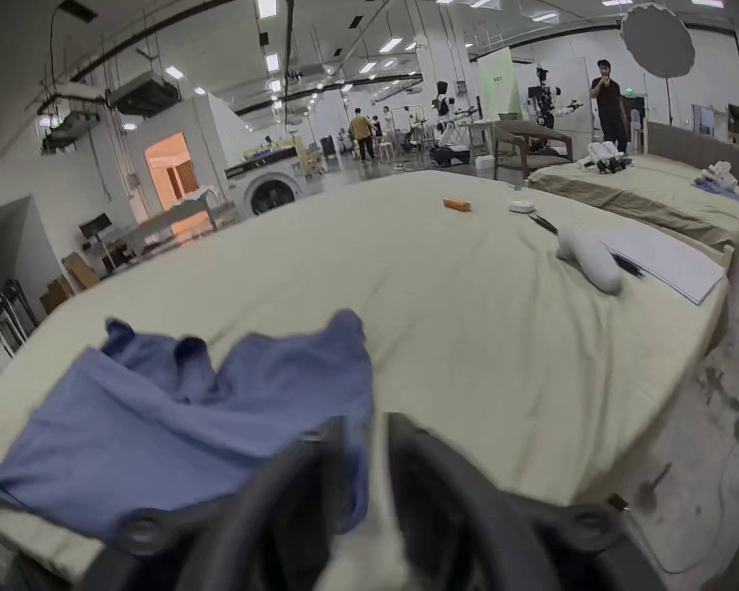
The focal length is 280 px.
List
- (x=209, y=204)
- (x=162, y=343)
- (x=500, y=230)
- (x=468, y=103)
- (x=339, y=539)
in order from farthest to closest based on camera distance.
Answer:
(x=468, y=103) > (x=209, y=204) > (x=500, y=230) > (x=162, y=343) > (x=339, y=539)

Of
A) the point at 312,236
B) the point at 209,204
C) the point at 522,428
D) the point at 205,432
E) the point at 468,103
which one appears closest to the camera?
the point at 522,428

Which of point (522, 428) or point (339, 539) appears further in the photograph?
point (522, 428)

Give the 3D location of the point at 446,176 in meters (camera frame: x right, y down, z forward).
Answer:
(0.279, -0.429, 0.941)

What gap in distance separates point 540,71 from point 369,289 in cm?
458.6

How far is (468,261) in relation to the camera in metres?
0.377

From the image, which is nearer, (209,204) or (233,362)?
(233,362)

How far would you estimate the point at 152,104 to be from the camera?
3.951 metres

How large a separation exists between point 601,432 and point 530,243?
312 mm

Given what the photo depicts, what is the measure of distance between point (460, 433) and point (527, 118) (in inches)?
211.39

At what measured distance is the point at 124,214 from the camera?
4.700 metres

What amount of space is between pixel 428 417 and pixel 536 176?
5.366 feet

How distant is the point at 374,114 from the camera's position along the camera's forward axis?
23.856ft

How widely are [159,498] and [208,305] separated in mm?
347

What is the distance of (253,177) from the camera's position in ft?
6.277

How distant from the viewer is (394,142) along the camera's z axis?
7484mm

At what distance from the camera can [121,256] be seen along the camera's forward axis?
444.0 centimetres

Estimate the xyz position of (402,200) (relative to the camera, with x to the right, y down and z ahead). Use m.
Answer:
(0.091, -0.260, 0.739)

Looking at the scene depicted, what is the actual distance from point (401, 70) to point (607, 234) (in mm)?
9423

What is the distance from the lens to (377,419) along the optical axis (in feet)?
0.663

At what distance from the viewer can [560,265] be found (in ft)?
1.028

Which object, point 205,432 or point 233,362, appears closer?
point 205,432

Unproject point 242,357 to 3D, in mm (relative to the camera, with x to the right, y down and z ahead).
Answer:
(-138, 67, 282)
